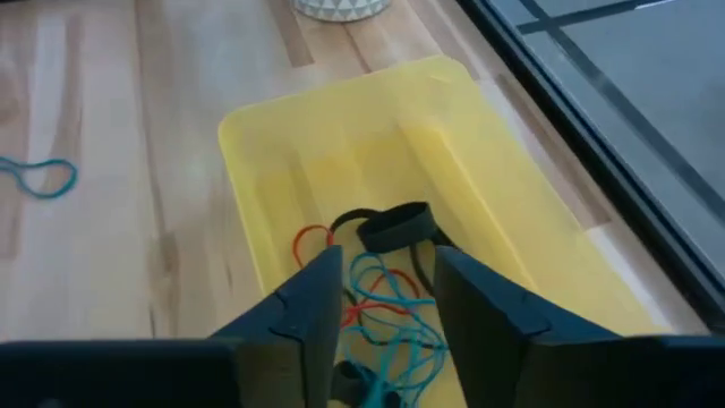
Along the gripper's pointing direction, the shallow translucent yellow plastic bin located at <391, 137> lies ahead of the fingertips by 23 centimeters.
